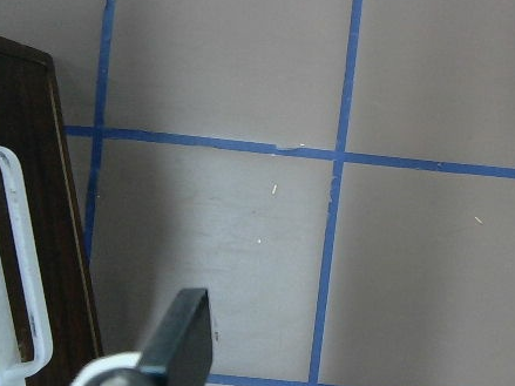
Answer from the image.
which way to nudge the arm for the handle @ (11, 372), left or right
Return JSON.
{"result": "left"}
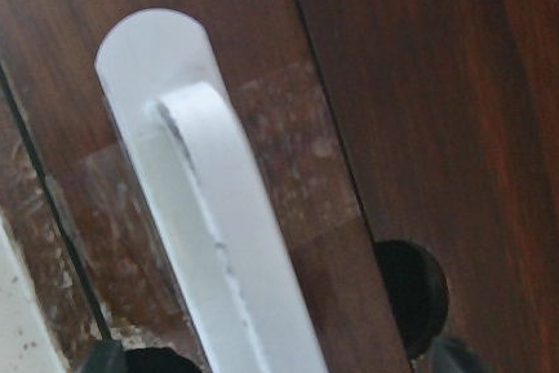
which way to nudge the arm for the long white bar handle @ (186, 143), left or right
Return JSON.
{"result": "left"}
